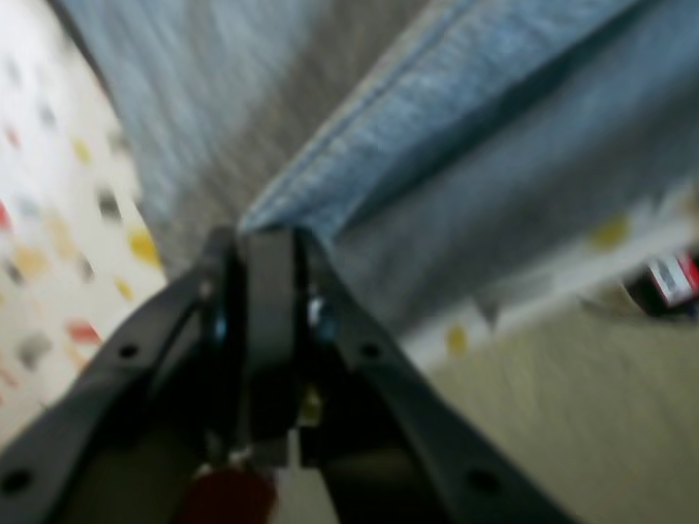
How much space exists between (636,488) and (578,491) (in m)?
0.110

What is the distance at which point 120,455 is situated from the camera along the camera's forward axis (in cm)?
6.9

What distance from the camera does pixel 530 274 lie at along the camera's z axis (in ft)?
0.641

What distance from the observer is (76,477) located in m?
0.058

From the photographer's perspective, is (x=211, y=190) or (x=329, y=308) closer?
(x=329, y=308)

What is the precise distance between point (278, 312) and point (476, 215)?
10.5 cm

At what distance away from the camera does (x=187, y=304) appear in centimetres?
9.4

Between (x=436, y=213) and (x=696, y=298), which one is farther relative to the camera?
(x=696, y=298)

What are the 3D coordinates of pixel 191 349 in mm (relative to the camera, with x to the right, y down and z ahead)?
(-26, 14, 88)

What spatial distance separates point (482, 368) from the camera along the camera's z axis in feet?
3.813

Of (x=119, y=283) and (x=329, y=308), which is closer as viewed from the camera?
(x=329, y=308)

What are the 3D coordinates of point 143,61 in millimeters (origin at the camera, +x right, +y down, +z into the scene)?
(-65, -63, 172)

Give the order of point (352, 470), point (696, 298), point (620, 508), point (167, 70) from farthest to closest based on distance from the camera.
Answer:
1. point (620, 508)
2. point (696, 298)
3. point (167, 70)
4. point (352, 470)

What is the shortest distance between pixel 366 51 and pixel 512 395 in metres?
1.109

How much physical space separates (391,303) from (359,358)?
0.337ft

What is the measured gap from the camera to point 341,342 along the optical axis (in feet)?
0.290

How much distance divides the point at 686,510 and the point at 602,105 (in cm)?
135.5

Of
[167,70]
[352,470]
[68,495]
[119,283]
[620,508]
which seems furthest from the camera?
[620,508]

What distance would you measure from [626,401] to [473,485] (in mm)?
1249

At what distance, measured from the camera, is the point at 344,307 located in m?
0.098

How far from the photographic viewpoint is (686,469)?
1.223 meters

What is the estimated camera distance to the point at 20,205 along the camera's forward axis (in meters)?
0.198

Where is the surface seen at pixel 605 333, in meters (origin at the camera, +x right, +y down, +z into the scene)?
(0.467, 0.137, 1.128)
